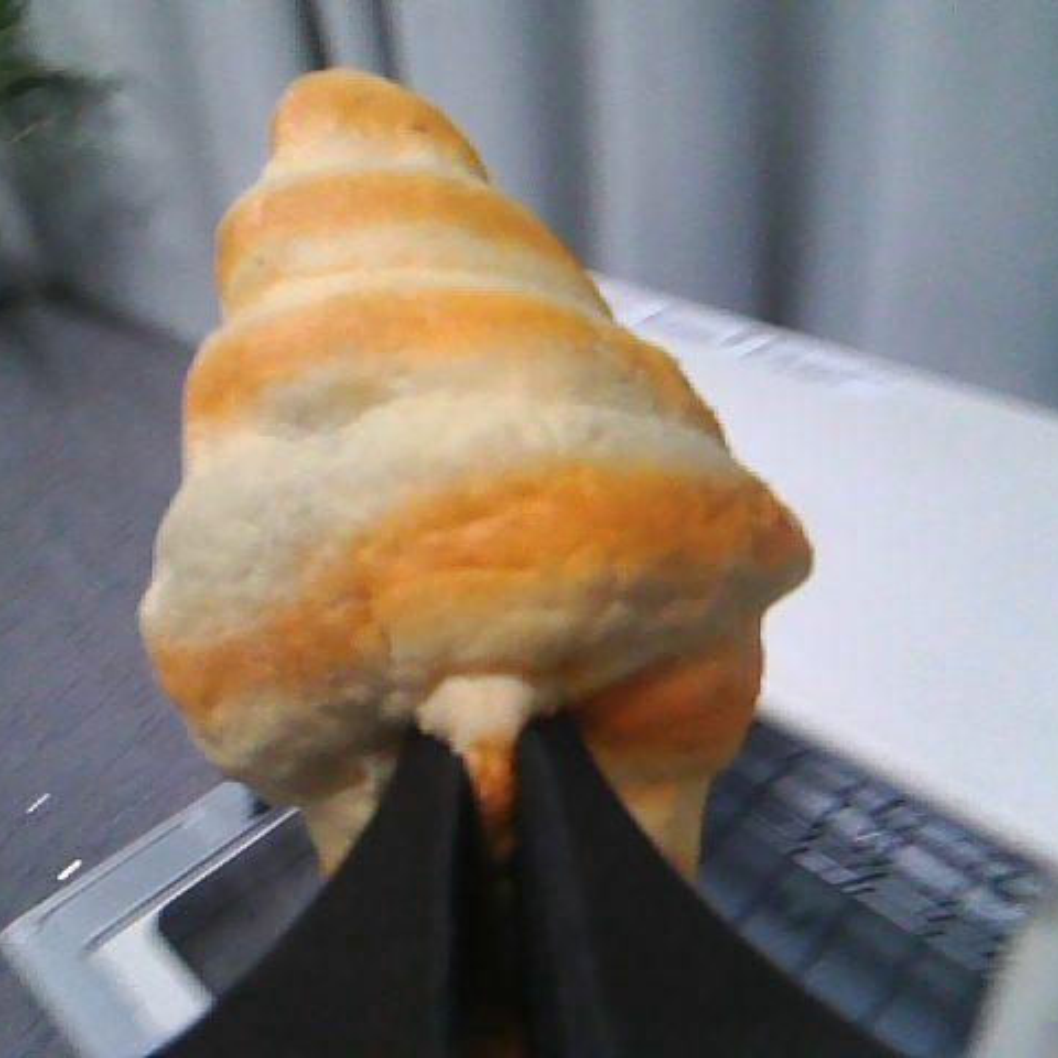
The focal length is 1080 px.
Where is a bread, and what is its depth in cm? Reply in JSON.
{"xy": [444, 486], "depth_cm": 11.3}
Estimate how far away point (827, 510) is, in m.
0.338
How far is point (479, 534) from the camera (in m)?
0.111
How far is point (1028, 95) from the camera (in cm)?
43.4
